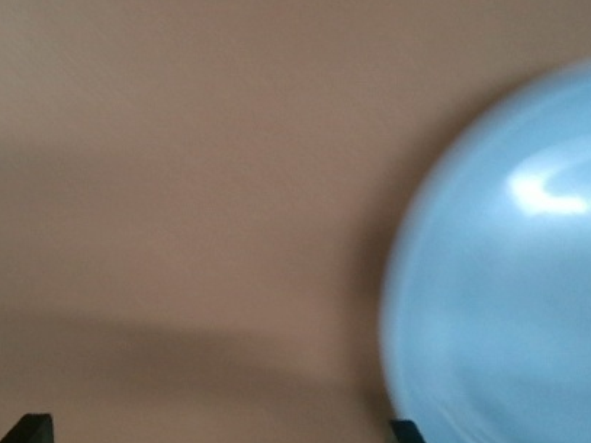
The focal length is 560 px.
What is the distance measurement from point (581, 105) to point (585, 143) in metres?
0.015

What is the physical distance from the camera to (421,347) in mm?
225

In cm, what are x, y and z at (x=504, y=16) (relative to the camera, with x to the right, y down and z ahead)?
(7.9, -7.8, 22.1)

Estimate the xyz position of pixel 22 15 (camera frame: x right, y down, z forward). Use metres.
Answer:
(-0.105, -0.079, 0.210)

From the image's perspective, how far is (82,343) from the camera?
22.7 centimetres

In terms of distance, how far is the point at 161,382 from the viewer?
0.231m

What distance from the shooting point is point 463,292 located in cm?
22.6

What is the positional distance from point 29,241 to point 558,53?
221mm

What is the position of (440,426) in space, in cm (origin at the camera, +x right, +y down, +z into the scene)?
(5.7, 8.1, 22.5)

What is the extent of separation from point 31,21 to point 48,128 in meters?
0.041

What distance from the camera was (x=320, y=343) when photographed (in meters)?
0.233

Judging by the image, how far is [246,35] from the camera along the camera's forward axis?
0.216 metres

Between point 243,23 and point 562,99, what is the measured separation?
0.122m

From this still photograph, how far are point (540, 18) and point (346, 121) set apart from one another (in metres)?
0.083

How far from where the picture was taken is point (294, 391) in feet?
0.770

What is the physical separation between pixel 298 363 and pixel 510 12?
0.161 metres

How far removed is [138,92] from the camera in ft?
0.709

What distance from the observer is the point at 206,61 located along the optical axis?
8.52 inches
